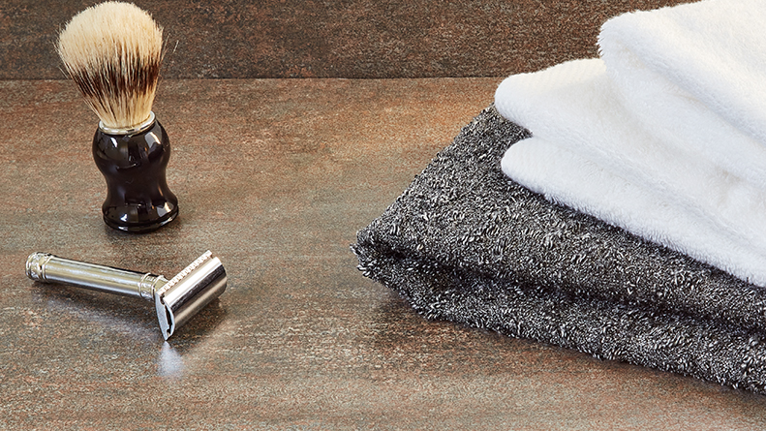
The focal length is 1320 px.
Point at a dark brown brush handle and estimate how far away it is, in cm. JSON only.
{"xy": [136, 178], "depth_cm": 64.6}
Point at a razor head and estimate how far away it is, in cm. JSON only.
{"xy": [189, 292], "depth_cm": 58.8}
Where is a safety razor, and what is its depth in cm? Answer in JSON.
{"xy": [139, 284], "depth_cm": 59.2}
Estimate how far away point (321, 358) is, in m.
0.570
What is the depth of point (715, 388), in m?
0.552
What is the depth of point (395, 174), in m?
0.705
